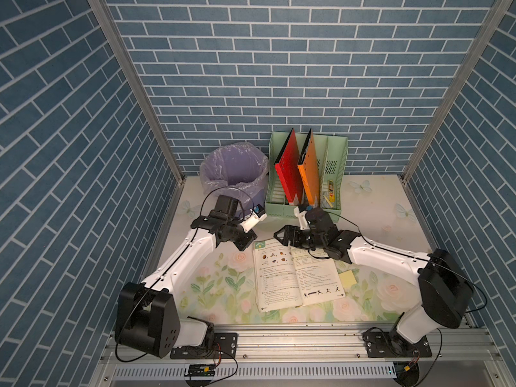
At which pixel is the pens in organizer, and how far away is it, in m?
(331, 183), 1.190 m
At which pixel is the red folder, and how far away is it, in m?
(288, 166), 0.873 m
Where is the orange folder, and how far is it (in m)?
(308, 166), 0.890 m
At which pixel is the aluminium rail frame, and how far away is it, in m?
(292, 354), 0.740 m
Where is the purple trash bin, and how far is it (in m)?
(239, 169), 1.013 m
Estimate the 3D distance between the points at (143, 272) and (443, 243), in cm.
123.8
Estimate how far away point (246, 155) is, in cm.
97.0
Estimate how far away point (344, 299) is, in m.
0.847
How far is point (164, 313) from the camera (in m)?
0.405
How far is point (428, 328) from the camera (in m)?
0.551
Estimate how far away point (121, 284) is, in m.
0.821
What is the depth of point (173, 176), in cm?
121.9
